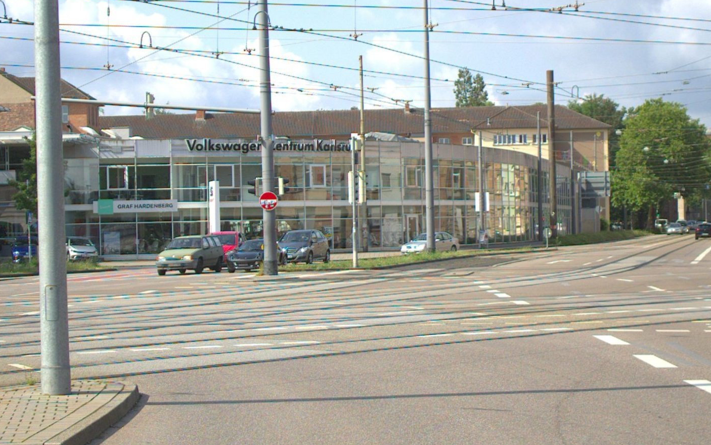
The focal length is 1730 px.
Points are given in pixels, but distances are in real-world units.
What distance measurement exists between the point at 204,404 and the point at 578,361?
632 cm

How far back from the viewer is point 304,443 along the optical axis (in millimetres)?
12962

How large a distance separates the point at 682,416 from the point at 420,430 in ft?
8.40

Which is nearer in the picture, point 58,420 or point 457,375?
point 58,420

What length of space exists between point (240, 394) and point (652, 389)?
4162 millimetres

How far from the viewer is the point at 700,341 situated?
2314 centimetres

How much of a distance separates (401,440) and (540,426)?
1.71 m

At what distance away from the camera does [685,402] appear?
16143 mm

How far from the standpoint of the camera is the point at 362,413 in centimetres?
1509

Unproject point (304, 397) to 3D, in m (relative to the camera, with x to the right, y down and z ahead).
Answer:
(-0.49, 1.64, 16.40)

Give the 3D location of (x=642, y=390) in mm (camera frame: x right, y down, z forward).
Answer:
(2861, 1658, 17320)

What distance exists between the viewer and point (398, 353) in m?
21.4

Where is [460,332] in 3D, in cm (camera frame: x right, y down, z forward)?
(151, 158, 2501)

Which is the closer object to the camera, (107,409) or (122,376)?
(107,409)

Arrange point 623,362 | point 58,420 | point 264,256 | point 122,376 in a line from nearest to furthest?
point 58,420 < point 122,376 < point 623,362 < point 264,256

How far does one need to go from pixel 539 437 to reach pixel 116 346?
1107 cm

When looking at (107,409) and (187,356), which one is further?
(187,356)

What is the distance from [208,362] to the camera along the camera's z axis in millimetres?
20150

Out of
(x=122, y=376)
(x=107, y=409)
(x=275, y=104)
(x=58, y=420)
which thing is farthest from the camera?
(x=275, y=104)

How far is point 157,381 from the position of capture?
17.7m

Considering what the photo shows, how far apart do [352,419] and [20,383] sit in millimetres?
4631

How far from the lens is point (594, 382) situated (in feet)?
59.1

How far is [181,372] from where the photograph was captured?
62.1 feet
